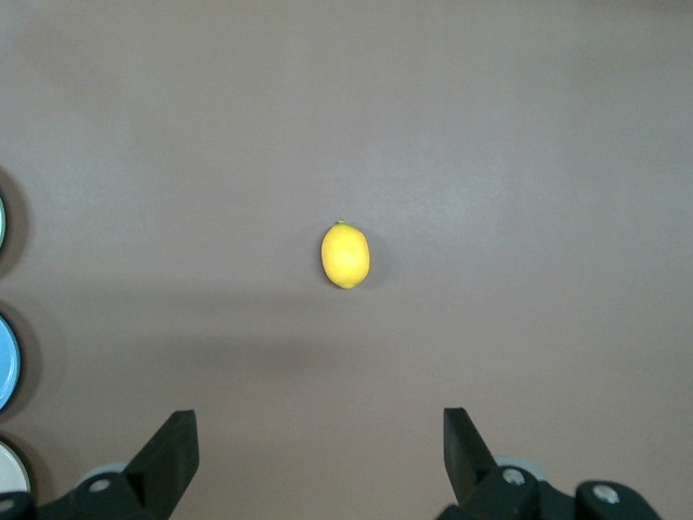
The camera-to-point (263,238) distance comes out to 23.5 inches.
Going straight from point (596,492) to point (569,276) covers 22.1 inches.
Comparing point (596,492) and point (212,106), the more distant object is point (212,106).
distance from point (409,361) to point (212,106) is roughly 18.0 inches
